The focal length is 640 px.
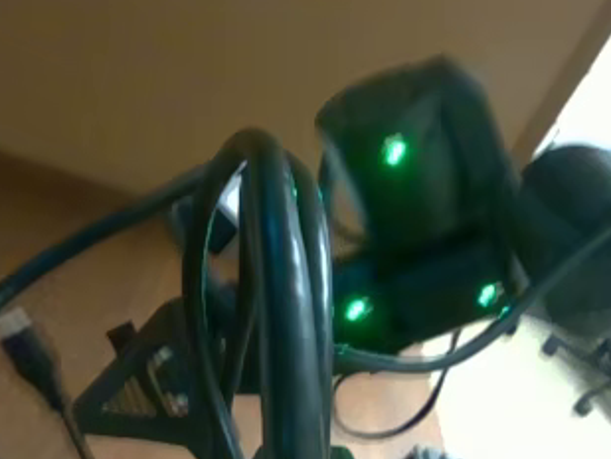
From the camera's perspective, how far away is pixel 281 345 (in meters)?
0.07

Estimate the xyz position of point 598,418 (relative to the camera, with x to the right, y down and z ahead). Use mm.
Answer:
(1196, 772, 2566)

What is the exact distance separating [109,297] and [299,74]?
36.8 centimetres

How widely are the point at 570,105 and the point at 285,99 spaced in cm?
37.8

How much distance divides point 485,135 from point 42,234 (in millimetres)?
622

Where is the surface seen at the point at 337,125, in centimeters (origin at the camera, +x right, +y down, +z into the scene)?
(1.3, -4.3, 27.2)

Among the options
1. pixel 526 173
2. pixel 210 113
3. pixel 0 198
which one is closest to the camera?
pixel 526 173

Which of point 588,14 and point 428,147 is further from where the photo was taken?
point 588,14

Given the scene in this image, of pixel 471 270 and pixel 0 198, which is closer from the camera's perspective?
pixel 471 270

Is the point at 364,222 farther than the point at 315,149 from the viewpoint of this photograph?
No

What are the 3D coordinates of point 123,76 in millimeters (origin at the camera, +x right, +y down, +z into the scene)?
(-234, -197, 838)

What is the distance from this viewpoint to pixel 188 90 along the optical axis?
846 mm

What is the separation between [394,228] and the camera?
11.12 inches

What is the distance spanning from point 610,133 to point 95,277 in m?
1.75

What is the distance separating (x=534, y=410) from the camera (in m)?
2.45

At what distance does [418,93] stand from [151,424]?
182mm

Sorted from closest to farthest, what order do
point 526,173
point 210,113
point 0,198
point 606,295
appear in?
point 606,295 < point 526,173 < point 0,198 < point 210,113

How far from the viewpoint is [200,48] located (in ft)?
2.69

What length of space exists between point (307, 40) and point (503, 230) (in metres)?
0.59

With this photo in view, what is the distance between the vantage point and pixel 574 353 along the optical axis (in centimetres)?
288.4

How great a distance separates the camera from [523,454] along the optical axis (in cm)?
220.3

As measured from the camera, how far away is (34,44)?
0.82 metres

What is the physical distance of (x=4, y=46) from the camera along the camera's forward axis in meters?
0.82
